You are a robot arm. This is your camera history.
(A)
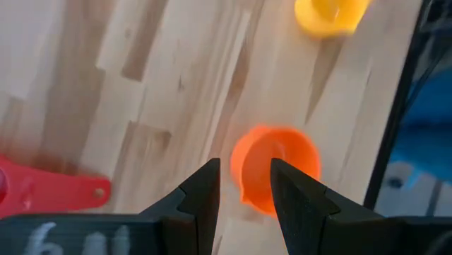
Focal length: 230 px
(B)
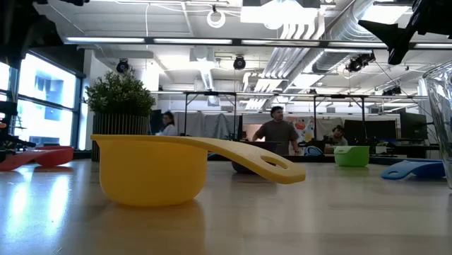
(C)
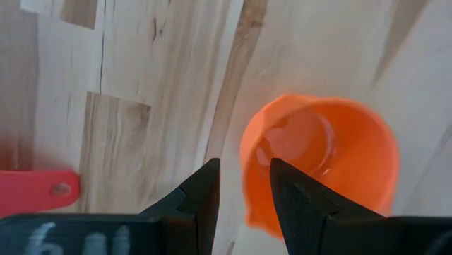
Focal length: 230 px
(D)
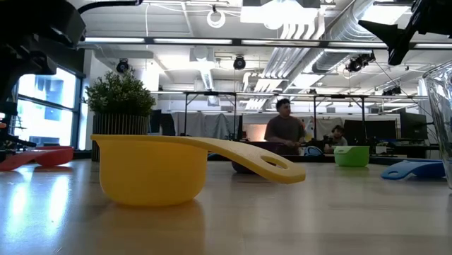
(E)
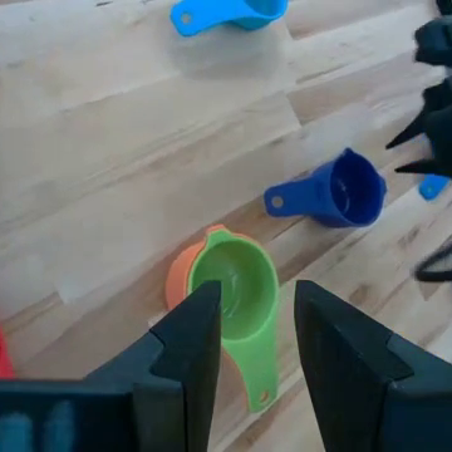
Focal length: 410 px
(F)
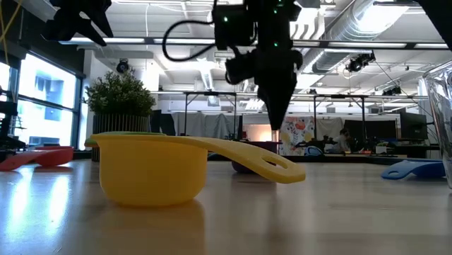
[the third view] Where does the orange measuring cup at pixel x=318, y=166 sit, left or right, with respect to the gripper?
right
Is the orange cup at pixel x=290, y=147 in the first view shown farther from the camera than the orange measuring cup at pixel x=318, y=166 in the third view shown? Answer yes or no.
yes
